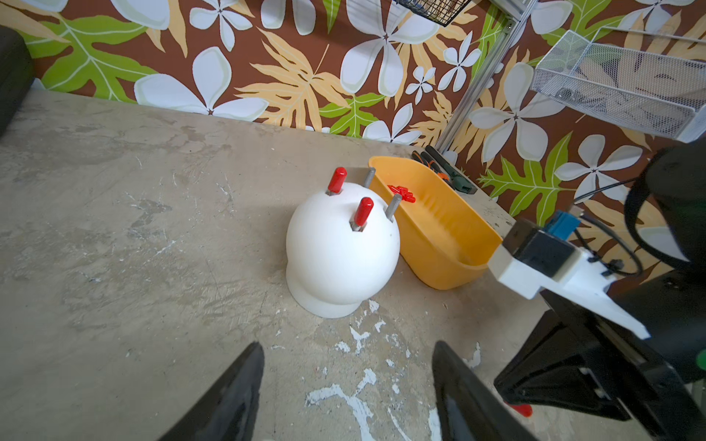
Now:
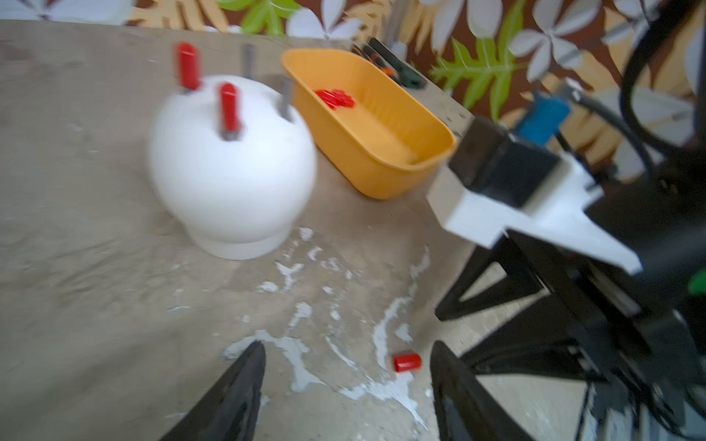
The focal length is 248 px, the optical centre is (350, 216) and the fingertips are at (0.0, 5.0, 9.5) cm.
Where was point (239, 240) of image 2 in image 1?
[330, 301]
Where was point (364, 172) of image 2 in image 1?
[424, 261]
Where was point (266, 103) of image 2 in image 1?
[380, 208]
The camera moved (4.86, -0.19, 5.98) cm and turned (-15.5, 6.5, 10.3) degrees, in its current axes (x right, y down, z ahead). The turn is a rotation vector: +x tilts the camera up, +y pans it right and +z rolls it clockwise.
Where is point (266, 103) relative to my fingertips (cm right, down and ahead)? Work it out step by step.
In image 1: (380, 208)
Lens distortion: small
Corrected for the turn = (380, 208) rotated by (15.5, -6.5, -10.3) degrees = (344, 136)
Disparity in x = 344 - 266 = 78 px
Pixels from centre = 344 - 350 = -6 px
Depth = (focal length × move right - pixels from centre × move ahead) / disparity = (248 × 4.86 - (-6) × 5.98) / 78 = (1205.28 - (-35.88)) / 78 = 1241.16 / 78 = 15.9 cm
Right of the camera ≈ -5.5 cm
Down from the camera ≈ -6.8 cm
Offset = (right, down, depth) - fingertips = (-5.5, -6.8, 15.9) - (0.0, 5.0, 9.5) = (-5.5, -11.8, 6.4) cm
Between the fingers? no
